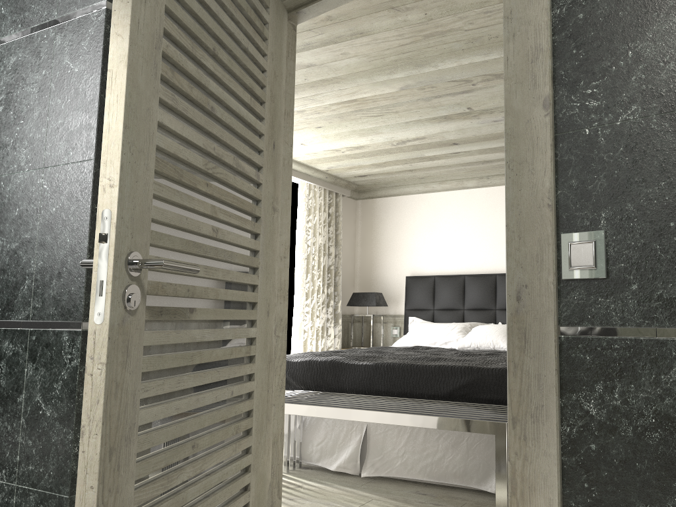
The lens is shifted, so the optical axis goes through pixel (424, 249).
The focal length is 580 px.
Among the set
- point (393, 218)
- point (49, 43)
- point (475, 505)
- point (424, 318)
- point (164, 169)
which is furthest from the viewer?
point (393, 218)

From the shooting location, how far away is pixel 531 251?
166 cm

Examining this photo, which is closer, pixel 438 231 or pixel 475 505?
pixel 475 505

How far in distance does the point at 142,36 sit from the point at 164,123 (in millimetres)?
222

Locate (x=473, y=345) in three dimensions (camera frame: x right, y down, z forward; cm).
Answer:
(49, 97, 577)

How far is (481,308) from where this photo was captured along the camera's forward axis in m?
6.76

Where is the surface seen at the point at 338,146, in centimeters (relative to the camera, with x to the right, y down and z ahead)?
(-85, -102, 575)

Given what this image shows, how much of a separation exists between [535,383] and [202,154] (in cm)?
123

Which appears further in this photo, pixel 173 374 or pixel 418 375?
pixel 418 375

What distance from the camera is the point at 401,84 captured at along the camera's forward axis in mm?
4212

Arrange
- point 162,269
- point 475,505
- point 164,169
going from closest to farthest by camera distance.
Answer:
point 162,269
point 164,169
point 475,505

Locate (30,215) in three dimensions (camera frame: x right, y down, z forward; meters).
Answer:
(-1.43, -0.12, 2.09)

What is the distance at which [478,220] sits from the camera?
7035 millimetres

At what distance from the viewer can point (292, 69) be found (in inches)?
102

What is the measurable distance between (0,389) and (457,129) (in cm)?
394

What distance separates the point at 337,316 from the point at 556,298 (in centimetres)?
570

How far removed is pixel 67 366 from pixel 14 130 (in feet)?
3.18

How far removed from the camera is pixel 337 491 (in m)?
3.67

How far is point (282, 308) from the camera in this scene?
8.04ft

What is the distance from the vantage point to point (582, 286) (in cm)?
158

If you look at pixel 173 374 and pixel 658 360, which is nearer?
pixel 658 360

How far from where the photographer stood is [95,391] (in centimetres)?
131

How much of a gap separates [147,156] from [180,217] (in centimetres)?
22
